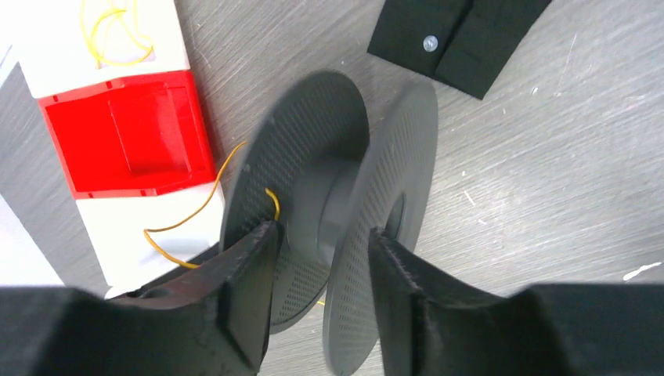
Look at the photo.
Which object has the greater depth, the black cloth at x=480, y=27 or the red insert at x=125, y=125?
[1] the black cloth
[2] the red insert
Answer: 2
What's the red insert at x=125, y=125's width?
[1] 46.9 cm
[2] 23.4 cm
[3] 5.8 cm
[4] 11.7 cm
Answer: 4
